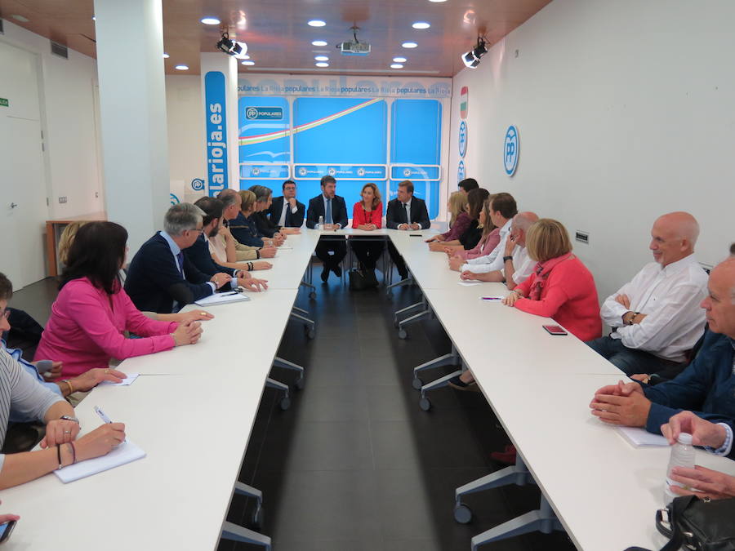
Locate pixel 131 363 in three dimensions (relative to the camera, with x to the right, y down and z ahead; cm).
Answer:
(-105, 39, 262)

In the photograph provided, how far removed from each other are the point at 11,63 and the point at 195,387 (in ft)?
21.7

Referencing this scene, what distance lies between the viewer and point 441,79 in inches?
435

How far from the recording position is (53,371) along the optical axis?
2.64 m

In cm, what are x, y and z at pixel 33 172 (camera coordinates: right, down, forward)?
(-434, -133, 765)

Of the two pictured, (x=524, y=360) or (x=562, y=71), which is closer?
(x=524, y=360)

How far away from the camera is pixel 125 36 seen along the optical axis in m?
4.49

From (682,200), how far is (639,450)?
2385 mm

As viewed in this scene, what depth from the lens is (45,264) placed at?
807cm

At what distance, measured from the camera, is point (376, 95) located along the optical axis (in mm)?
11094

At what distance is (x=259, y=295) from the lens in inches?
159

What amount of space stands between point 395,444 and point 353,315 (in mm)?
2950

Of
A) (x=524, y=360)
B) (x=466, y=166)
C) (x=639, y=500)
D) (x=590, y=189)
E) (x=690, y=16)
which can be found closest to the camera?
(x=639, y=500)

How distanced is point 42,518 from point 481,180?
26.7 feet

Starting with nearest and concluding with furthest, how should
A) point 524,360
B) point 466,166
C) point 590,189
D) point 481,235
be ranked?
point 524,360 → point 590,189 → point 481,235 → point 466,166

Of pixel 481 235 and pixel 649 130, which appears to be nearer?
pixel 649 130

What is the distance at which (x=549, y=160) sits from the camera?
20.2 ft

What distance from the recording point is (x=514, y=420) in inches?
83.1

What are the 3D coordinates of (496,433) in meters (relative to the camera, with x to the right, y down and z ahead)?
(0.82, 0.99, 3.72)

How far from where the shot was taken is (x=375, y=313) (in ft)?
21.4

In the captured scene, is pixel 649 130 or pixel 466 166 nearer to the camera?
pixel 649 130

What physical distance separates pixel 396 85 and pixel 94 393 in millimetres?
9772

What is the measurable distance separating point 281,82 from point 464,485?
9423 mm
